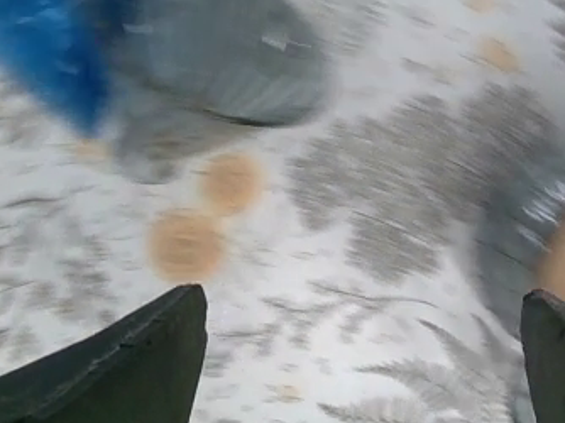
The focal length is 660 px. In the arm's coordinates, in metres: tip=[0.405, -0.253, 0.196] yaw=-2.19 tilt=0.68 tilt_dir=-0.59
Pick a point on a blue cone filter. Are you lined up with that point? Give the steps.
Blue cone filter: at (10, 2)
Going straight down, the gripper lands at: (371, 184)
Error right in the image: about -0.141 m
Error up in the image: about 0.077 m
Image right, in the arm's axes = (cos(yaw), sin(yaw)) = (cos(-2.19), sin(-2.19)) = (-0.580, -0.814)
Image up, in the arm's axes = (-sin(yaw), cos(yaw)) = (0.814, -0.580)
Move = error right * image right + error up * image up = -0.141 * (-0.580, -0.814) + 0.077 * (0.814, -0.580) = (0.144, 0.070) m
Target = tip + move = (0.405, -0.253) + (0.144, 0.070) = (0.549, -0.183) m
Distance to move = sqrt(0.144^2 + 0.070^2) = 0.160 m
Lined up (within 0.02 m)? 0.160 >= 0.02, so no
